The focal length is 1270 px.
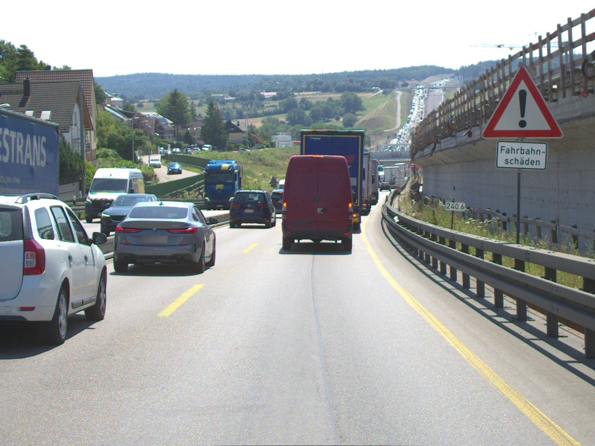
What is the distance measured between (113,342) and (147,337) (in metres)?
0.64

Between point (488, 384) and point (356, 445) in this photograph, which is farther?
point (488, 384)

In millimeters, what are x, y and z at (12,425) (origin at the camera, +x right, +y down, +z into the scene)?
(-1937, 1364, 8678)

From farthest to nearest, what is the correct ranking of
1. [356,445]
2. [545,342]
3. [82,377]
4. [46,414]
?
[545,342] → [82,377] → [46,414] → [356,445]

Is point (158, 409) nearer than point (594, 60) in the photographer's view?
Yes

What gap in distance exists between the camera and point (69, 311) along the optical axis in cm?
1292

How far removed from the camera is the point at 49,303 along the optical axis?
12.0 metres

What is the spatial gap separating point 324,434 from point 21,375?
3520mm

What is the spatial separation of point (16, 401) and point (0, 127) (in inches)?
1040

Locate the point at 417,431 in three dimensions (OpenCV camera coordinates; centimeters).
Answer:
(80, 138, 848)

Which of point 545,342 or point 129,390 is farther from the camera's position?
point 545,342

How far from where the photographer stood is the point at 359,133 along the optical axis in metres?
51.1

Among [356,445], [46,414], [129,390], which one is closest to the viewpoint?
[356,445]

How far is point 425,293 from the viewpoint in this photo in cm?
2112

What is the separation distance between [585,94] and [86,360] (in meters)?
18.7

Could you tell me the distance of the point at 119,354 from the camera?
12533 mm

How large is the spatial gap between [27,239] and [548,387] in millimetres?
4925

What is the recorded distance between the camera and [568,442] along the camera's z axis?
818 centimetres

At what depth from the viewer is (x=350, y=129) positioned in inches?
2014

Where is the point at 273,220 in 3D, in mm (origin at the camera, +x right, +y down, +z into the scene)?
(-1018, -116, 53698)

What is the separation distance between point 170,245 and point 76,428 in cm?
1562

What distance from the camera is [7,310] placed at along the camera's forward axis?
38.2 ft

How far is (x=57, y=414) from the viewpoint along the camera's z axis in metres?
9.17
